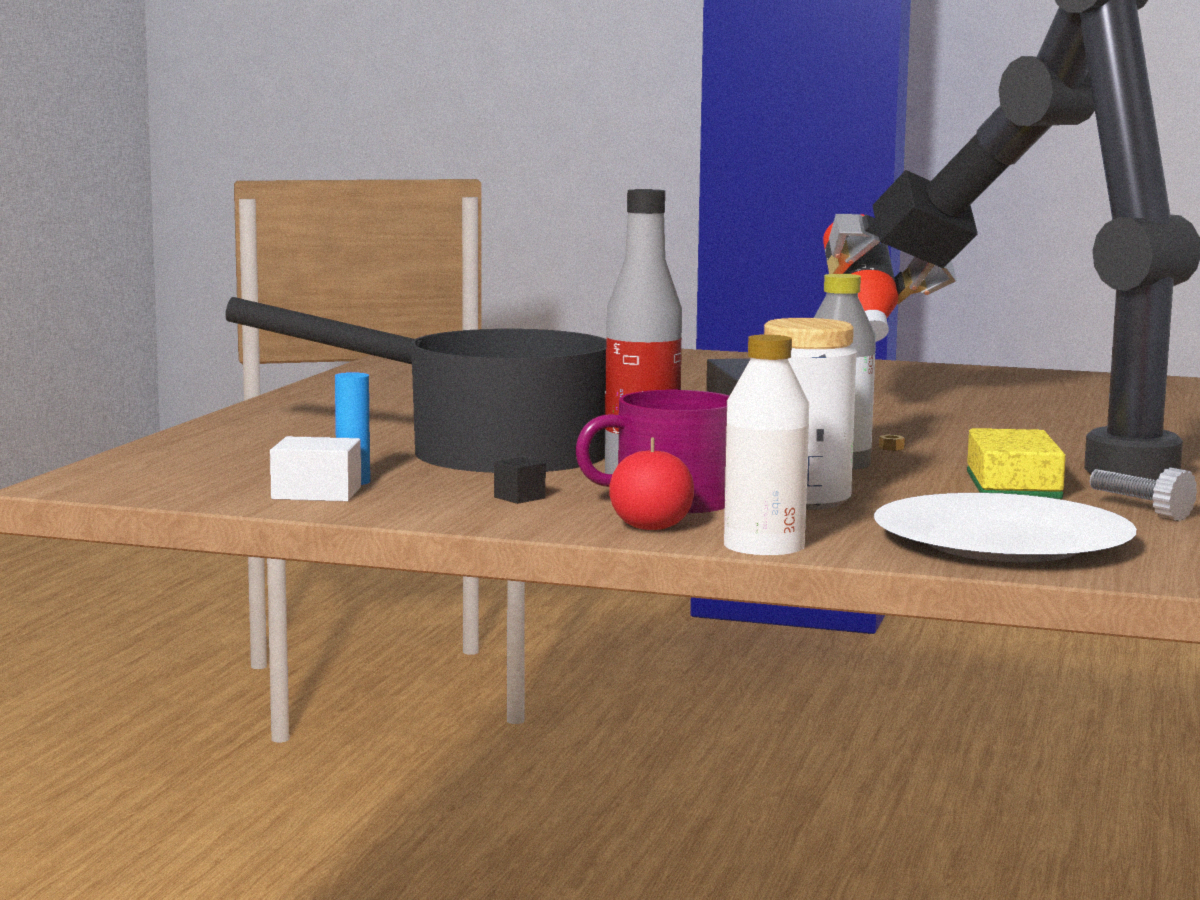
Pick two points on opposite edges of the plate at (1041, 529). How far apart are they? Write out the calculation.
Real span ≈ 17.8 cm
Endpoints: (876, 520), (1134, 535)
Apparent span = √((1134 − 876)² + (535 − 520)²) = 258 px
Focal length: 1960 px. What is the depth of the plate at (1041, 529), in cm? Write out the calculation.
Depth = focal length × real span ÷ apparent span = 1960 × 17.8 ÷ 258 = 135.2 cm
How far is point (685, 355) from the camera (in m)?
2.219
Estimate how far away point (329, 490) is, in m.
1.491
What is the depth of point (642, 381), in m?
1.542
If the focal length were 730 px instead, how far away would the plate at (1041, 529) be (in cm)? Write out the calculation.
Depth = focal length × real span ÷ apparent span = 730 × 17.8 ÷ 258 = 50.4 cm
